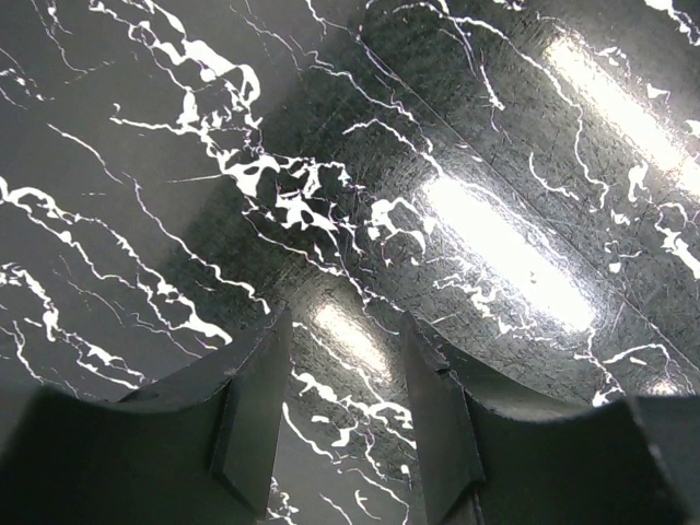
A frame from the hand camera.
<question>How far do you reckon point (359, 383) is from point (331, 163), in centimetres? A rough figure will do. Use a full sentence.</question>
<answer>The 3D distance between point (359, 383) and point (331, 163) comes to 14 centimetres.</answer>
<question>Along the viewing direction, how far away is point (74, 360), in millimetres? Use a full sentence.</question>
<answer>The camera sees point (74, 360) at a depth of 282 millimetres.</answer>
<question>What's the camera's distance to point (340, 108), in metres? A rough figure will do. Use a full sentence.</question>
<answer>The range from the camera to point (340, 108) is 0.25 metres.</answer>
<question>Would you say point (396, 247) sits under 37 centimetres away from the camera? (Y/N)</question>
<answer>Y.</answer>
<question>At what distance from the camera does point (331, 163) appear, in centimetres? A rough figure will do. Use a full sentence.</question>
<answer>Point (331, 163) is at a depth of 25 centimetres.</answer>
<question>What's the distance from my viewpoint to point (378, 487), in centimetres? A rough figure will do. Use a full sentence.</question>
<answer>From where the picture was taken, point (378, 487) is about 29 centimetres away.</answer>
